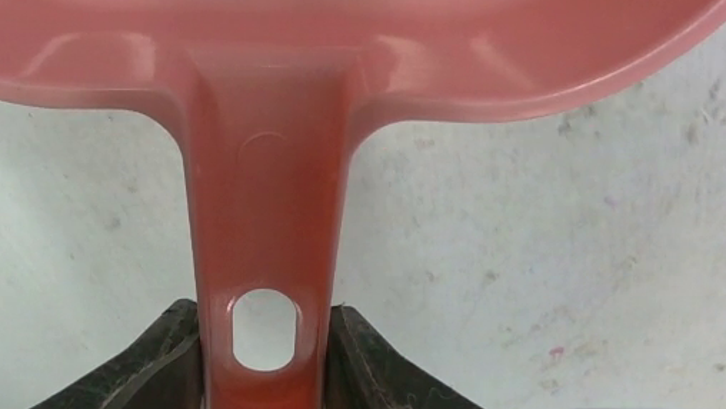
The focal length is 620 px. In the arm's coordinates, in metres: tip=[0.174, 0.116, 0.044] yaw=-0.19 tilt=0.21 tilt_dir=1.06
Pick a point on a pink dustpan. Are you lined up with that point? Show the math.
Pink dustpan: at (282, 20)
Where the gripper would land: (262, 313)
Offset right in the picture ≈ 0.004 m
Offset up in the picture ≈ 0.069 m
Picture right, in the arm's axes = (cos(yaw), sin(yaw)) = (cos(-0.19), sin(-0.19)) = (0.982, -0.189)
Picture up, in the arm's axes = (-sin(yaw), cos(yaw)) = (0.189, 0.982)
Move = offset right * picture right + offset up * picture up = 0.004 * (0.982, -0.189) + 0.069 * (0.189, 0.982) = (0.017, 0.067) m
New position = tip + move = (0.174, 0.116) + (0.017, 0.067) = (0.191, 0.183) m
Length of the move = sqrt(0.017^2 + 0.067^2) = 0.069 m
Lined up (within 0.02 m)? 0.069 >= 0.02, so no
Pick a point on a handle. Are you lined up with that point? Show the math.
Handle: at (265, 149)
Where the gripper would land: (262, 313)
Offset right in the picture ≈ 0.000 m
Offset up in the picture ≈ 0.054 m
Picture right, in the arm's axes = (cos(yaw), sin(yaw)) = (cos(-0.19), sin(-0.19)) = (0.982, -0.189)
Picture up, in the arm's axes = (-sin(yaw), cos(yaw)) = (0.189, 0.982)
Move = offset right * picture right + offset up * picture up = 0.000 * (0.982, -0.189) + 0.054 * (0.189, 0.982) = (0.010, 0.053) m
New position = tip + move = (0.174, 0.116) + (0.010, 0.053) = (0.184, 0.169) m
Length of the move = sqrt(0.010^2 + 0.053^2) = 0.054 m
Lined up (within 0.02 m)? 0.054 >= 0.02, so no
